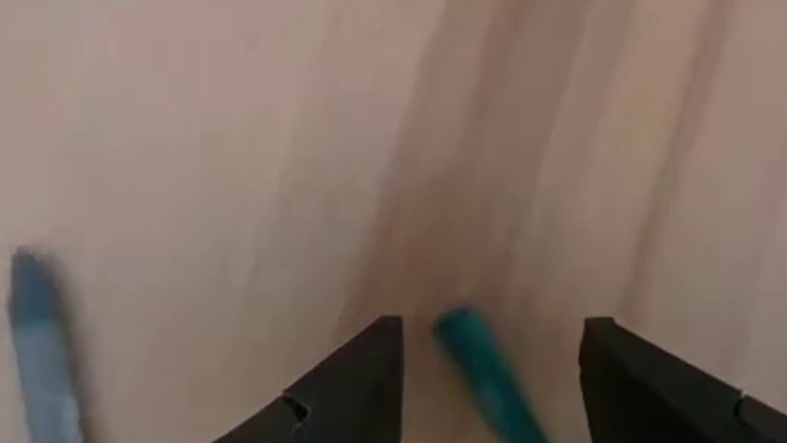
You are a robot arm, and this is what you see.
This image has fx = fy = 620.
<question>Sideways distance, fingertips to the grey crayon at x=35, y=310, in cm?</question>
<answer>Left by 8.5 centimeters</answer>
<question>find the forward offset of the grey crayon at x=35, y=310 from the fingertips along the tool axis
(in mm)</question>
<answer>5 millimeters</answer>
